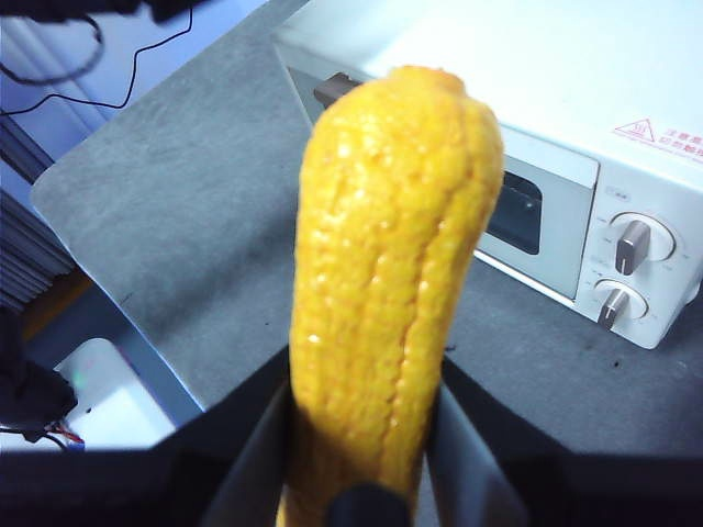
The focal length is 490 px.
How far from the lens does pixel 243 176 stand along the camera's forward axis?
64.4cm

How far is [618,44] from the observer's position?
31.2 cm

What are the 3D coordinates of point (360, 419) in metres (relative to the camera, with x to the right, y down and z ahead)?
(0.000, 0.030, 0.095)

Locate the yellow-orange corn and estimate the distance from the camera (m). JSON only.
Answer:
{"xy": [391, 273], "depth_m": 0.086}

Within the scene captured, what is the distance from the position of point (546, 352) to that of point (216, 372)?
310 millimetres

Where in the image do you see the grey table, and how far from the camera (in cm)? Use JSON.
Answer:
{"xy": [187, 208], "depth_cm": 63.5}

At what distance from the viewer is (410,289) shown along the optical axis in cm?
8.7

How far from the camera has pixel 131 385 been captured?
0.508 metres

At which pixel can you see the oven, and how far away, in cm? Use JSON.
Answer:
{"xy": [572, 67], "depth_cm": 31.1}

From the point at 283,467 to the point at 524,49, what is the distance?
31.6 cm

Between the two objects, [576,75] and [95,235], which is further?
[95,235]

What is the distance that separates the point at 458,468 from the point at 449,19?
14.08 inches

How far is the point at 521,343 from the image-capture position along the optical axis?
0.434m

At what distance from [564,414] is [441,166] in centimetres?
37.2

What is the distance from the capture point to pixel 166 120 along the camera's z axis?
759 mm

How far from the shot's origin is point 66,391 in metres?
0.501

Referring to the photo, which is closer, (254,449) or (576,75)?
(254,449)

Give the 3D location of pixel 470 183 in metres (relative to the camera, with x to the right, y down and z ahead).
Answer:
(0.019, -0.013, 0.084)

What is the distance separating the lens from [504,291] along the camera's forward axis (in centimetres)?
46.5

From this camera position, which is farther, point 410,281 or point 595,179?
point 595,179
